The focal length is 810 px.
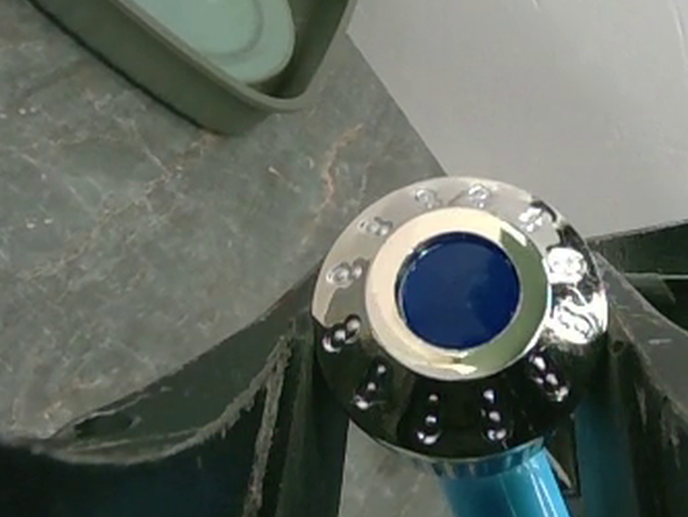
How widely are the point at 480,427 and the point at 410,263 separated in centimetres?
3.8

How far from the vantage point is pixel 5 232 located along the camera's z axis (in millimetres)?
447

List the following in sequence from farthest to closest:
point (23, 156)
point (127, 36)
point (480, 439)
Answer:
point (127, 36)
point (23, 156)
point (480, 439)

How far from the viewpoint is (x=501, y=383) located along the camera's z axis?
0.287 feet

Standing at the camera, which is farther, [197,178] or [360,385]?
[197,178]

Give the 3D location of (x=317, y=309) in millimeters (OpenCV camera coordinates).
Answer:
(-3, 7, 112)

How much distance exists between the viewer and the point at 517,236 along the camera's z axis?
10.8cm

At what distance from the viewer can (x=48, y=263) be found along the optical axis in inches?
17.94

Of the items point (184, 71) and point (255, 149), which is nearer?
point (184, 71)

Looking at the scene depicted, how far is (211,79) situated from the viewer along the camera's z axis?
531 millimetres

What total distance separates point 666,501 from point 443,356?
0.064 meters

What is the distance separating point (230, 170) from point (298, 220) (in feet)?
0.204

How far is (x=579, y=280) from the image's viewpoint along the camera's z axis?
10.5 cm

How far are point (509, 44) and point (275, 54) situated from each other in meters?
0.264

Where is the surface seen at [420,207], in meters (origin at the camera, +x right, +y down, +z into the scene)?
(0.011, -0.007, 0.114)

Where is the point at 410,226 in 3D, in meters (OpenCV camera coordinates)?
(0.009, -0.004, 0.113)

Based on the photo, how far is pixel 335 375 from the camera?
100 millimetres

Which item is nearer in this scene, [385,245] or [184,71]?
[385,245]

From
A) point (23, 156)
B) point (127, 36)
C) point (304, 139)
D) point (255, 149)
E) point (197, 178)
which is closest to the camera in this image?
point (23, 156)

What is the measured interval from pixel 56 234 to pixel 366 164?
309mm

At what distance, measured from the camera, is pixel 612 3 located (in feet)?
2.358

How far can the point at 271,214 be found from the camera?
23.47 inches

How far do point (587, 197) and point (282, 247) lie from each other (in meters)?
0.357
